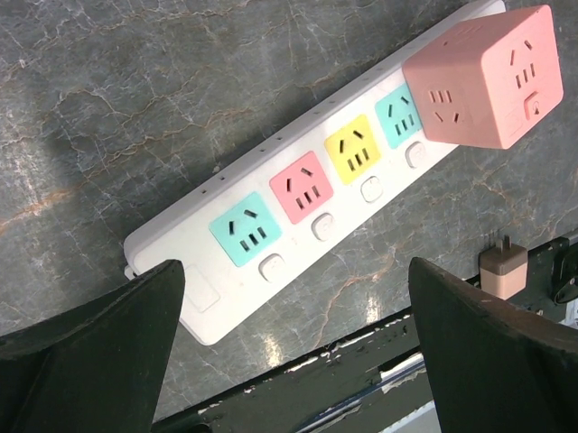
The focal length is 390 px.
What's the 3D distance the white power strip located at (312, 221) to the spot at (115, 204)?
(a) 0.074m
(b) 0.115m
=> (b) 0.115m
i need the depth for the spot at (115, 204)
(a) 0.336m
(b) 0.219m
=> (b) 0.219m
What's the z-distance of the white power strip located at (312, 221) from the camera?
(a) 0.397m
(b) 0.150m
(c) 0.244m
=> (c) 0.244m
Quick one: the spot at (414, 368) or the spot at (407, 158), which is farther out from the camera?
(a) the spot at (407, 158)
(b) the spot at (414, 368)
=> (b) the spot at (414, 368)
Estimate the distance between the camera and the spot at (421, 321).
(a) 0.335m
(b) 0.209m
(c) 0.131m
(d) 0.081m
=> (c) 0.131m
Depth estimate for the spot at (564, 72), please.
(a) 0.625m
(b) 1.078m
(c) 0.363m
(d) 1.859m
=> (c) 0.363m
Need depth of the spot at (391, 183) from the camera.
(a) 0.117m
(b) 0.264m
(c) 0.078m
(d) 0.176m
=> (b) 0.264m
Less than 0.3m between the lens and the spot at (69, 263)?
(a) Yes
(b) No
=> (a) Yes
